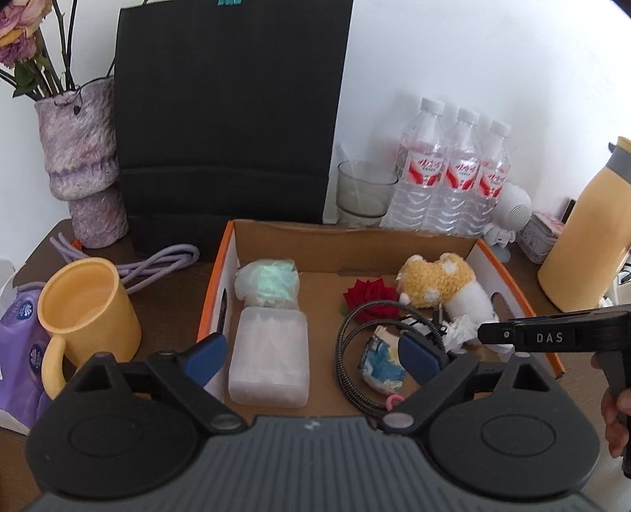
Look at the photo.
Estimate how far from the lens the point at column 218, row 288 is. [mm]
That's 251mm.
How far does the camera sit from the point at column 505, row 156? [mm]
371mm.
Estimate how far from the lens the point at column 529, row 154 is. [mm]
It's roughly 407mm from the lens.
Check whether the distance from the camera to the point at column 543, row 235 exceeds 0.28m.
Yes
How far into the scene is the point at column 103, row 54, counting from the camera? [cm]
Approximately 26.1cm.
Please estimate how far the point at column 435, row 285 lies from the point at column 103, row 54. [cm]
Looks like 55.7cm.
